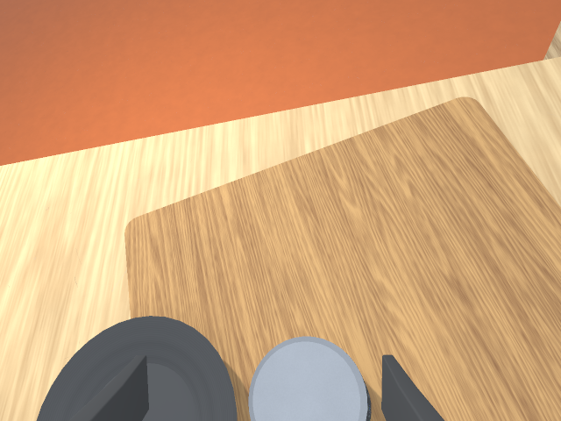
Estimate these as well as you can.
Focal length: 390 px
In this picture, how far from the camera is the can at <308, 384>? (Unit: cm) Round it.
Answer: 24
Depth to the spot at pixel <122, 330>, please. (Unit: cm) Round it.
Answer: 39
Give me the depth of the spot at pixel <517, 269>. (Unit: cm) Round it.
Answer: 35
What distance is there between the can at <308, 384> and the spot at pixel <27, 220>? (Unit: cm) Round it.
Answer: 45
